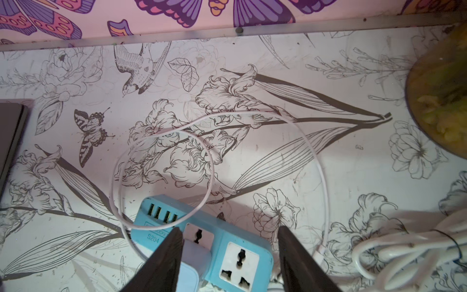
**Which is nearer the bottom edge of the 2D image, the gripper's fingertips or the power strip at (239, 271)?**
the power strip at (239, 271)

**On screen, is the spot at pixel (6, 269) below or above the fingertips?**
below

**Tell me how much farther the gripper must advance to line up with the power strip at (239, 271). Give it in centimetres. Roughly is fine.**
3

